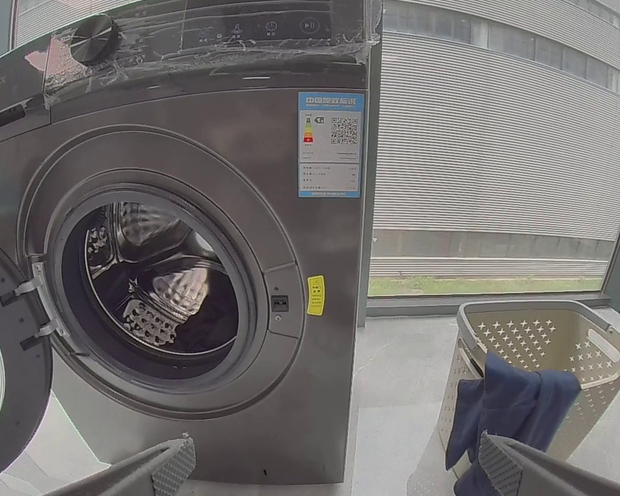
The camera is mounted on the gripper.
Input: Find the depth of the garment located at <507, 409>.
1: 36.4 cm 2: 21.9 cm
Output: 1
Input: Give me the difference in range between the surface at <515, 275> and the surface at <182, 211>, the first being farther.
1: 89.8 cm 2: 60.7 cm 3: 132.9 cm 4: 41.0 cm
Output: 1
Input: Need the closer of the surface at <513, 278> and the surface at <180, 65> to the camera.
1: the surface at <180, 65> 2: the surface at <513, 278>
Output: 1
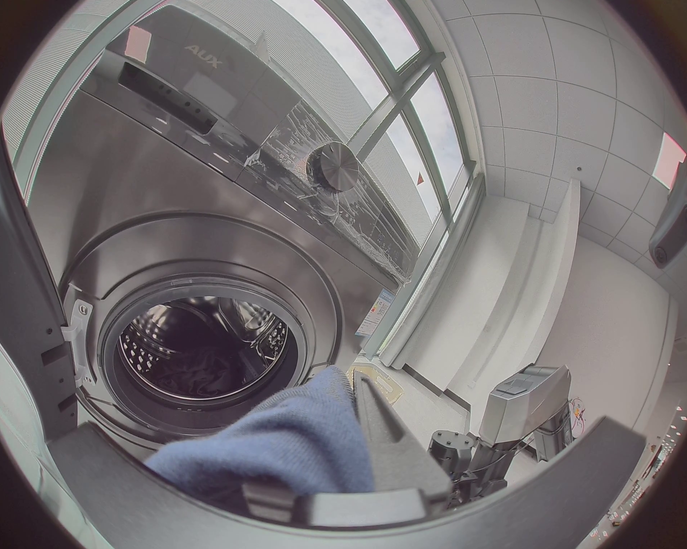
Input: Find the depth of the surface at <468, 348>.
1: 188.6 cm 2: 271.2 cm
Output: 1
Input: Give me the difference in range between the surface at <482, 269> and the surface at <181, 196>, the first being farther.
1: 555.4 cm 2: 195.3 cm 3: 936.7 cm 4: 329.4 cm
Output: 2
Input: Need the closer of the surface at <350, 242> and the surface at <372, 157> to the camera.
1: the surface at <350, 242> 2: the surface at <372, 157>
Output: 1
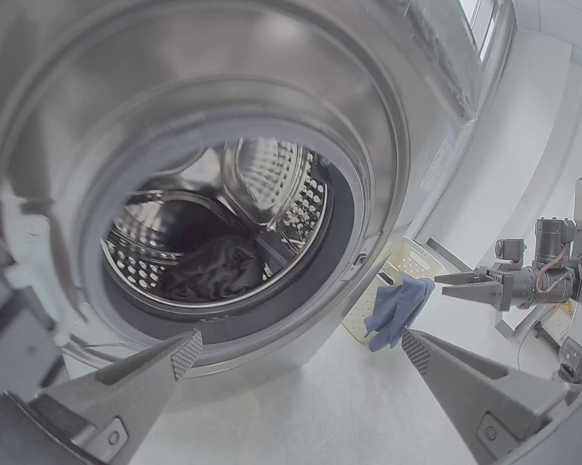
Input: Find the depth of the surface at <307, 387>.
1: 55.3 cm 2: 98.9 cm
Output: 1
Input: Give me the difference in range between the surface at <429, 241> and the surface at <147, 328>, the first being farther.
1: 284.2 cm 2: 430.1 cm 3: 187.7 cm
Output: 3
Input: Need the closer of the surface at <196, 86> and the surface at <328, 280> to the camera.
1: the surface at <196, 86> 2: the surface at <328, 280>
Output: 1
